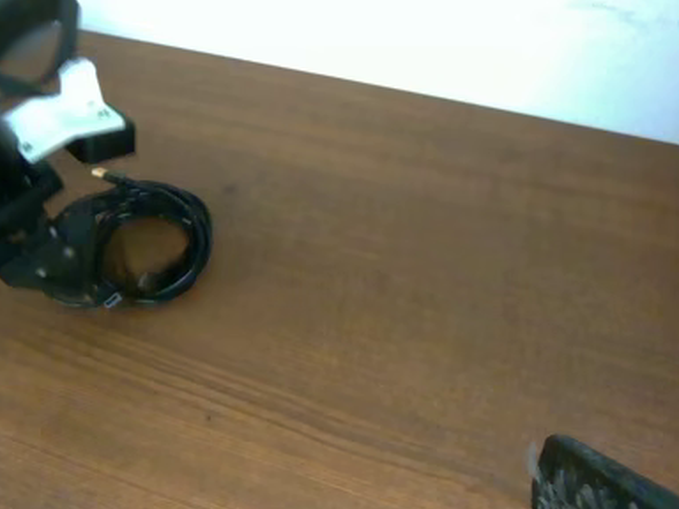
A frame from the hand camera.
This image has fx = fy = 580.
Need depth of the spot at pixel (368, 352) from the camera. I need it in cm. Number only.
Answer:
48.0
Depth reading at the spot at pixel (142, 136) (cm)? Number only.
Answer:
59.7
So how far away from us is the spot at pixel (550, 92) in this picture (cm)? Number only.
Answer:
64.8
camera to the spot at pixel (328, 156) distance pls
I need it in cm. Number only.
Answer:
60.6
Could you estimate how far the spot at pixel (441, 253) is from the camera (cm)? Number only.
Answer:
54.8
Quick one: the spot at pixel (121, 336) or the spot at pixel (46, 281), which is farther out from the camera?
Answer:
spot at pixel (121, 336)
